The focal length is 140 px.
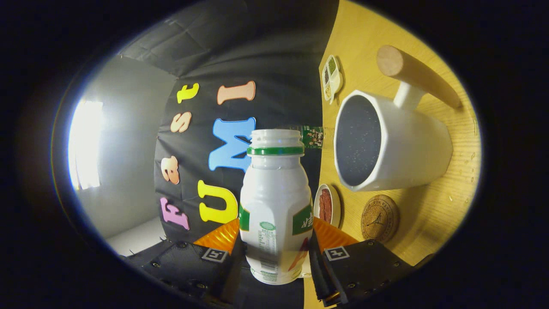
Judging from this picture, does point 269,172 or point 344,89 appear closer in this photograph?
point 269,172

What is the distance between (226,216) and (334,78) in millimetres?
957

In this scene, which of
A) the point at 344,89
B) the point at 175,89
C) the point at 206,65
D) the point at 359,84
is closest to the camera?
the point at 359,84

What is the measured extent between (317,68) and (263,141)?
3.103 ft

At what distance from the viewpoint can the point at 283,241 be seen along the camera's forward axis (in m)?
0.079

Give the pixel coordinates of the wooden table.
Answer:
[429, 223]

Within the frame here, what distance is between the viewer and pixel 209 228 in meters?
0.789

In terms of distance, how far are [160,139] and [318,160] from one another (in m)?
1.278

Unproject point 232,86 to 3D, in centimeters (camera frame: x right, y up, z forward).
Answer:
(-31.3, 56.8, 79.8)

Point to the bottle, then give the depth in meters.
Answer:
(275,206), 0.079 meters

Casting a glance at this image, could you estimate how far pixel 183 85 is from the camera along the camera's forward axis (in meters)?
0.865

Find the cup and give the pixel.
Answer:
[388,143]

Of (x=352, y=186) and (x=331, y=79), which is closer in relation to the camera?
(x=352, y=186)

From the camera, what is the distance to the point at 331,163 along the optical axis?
1.375 ft

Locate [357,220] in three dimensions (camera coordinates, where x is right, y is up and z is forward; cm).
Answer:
(13.2, -11.6, 18.6)

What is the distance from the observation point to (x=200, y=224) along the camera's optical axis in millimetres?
801

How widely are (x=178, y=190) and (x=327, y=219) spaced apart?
3.421 ft

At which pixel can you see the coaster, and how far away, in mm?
(379, 218), 122 mm

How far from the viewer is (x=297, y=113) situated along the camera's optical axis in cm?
75.1

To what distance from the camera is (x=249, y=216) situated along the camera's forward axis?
8.5 centimetres

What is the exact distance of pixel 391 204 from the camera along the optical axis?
10.7cm
